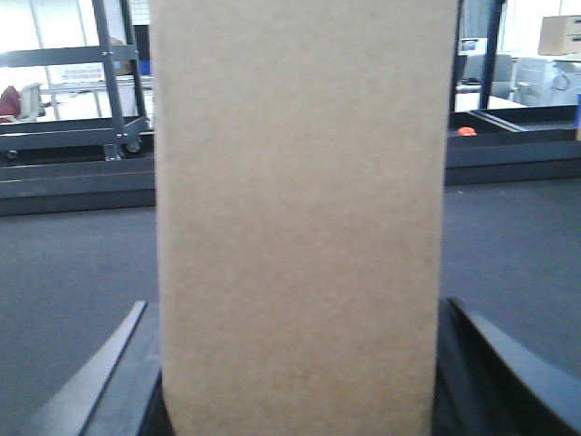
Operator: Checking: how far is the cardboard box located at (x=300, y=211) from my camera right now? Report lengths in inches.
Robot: 3.0in
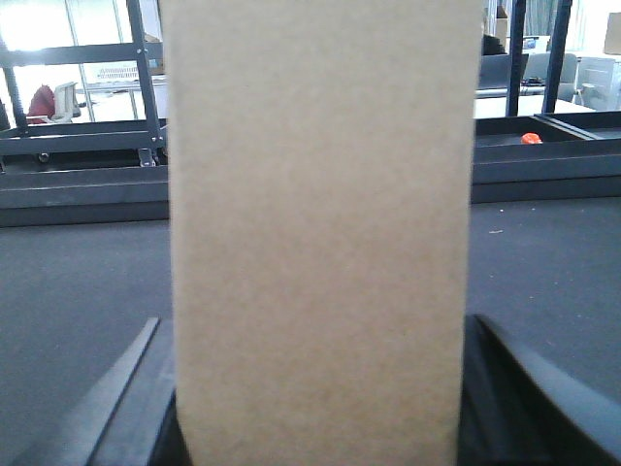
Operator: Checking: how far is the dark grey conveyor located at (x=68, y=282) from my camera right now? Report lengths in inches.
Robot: 30.2in
